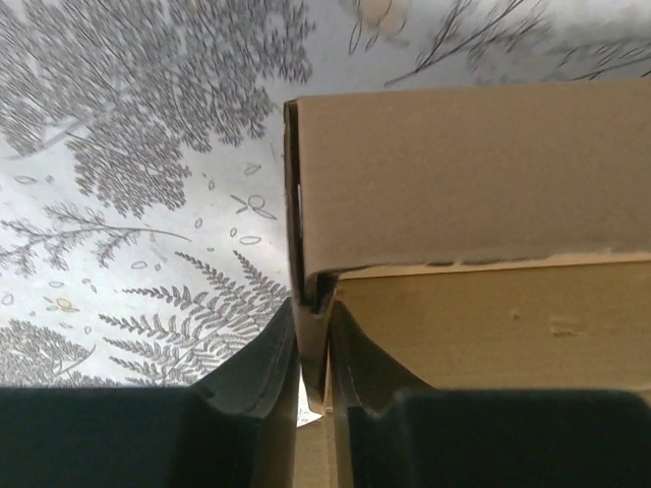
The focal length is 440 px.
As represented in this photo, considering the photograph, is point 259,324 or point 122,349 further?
point 122,349

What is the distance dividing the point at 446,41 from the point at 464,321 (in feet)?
0.312

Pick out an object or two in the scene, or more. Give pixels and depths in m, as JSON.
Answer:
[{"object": "box", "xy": [522, 174], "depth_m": 0.090}]

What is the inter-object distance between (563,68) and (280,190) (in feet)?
0.355

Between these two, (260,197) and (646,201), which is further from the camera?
(260,197)

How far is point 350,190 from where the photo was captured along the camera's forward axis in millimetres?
89

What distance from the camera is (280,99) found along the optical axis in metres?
0.155

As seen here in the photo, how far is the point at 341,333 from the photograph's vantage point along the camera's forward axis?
0.106 meters

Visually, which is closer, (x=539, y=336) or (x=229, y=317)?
(x=539, y=336)

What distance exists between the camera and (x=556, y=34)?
0.136m

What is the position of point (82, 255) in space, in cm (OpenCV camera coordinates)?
(-11.7, 0.6, 21.0)

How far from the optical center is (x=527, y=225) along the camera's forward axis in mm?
85

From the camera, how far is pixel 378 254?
0.271 feet

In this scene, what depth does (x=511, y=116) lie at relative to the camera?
97 millimetres

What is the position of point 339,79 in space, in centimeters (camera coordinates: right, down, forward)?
(0.5, -5.6, 15.0)

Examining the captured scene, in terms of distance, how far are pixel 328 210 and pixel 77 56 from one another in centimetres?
12.3

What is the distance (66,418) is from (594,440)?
0.125 feet

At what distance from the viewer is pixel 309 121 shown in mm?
99
